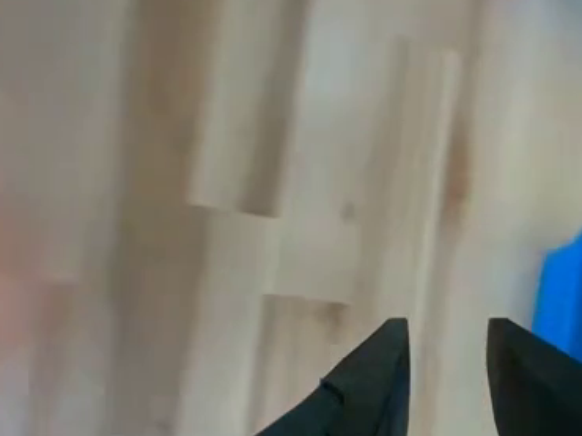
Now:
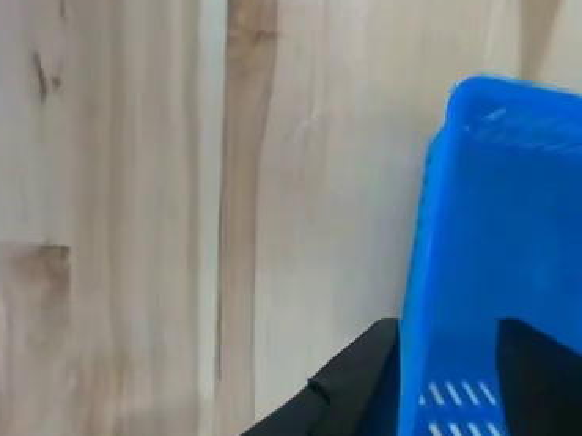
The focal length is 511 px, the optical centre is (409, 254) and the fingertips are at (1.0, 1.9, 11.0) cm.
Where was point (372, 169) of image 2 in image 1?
[512, 272]
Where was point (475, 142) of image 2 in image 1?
out of view
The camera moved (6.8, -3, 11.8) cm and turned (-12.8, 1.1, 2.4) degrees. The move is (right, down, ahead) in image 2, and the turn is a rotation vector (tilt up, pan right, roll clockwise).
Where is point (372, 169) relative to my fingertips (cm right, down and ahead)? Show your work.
Match in image 1: (512, 272)
Lens distortion: small
With the camera's turn undone = (512, 272) rotated by (12.8, -1.1, -2.4) degrees = (502, 153)
Disparity in x = 502 - 372 = 130 px
Pixels from centre = 502 - 409 = 93 px
Depth = (focal length * move right - pixels from centre * move ahead) / disparity = (511 * 6.8 - 93 * 11.8) / 130 = (3474.8 - 1097.4) / 130 = 2377.4 / 130 = 18.3 cm
Right of the camera = (x - centre x) * depth / focal length = (372 - 409) * 18.3 / 511 = -1.3 cm
Down from the camera = (y - centre y) * depth / focal length = (169 - 254) * 18.3 / 511 = -3.0 cm
Offset = (right, down, depth) - fingertips = (-1.3, -3.0, 18.3) - (1.0, 1.9, 11.0) = (-2.3, -4.9, 7.3) cm
Between the fingers? no
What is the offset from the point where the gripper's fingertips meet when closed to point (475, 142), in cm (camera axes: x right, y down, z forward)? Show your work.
Match in image 1: out of view, so can't triangulate
Estimated depth ≈ 18.4 cm
Right of the camera = (x - centre x) * depth / focal length = (475 - 409) * 18.4 / 511 = 2.4 cm
Down from the camera = (y - centre y) * depth / focal length = (142 - 254) * 18.4 / 511 = -4.0 cm
Offset = (right, down, depth) - fingertips = (2.4, -4.0, 18.4) - (1.0, 1.9, 11.0) = (1.4, -5.9, 7.4) cm
Between the fingers? no
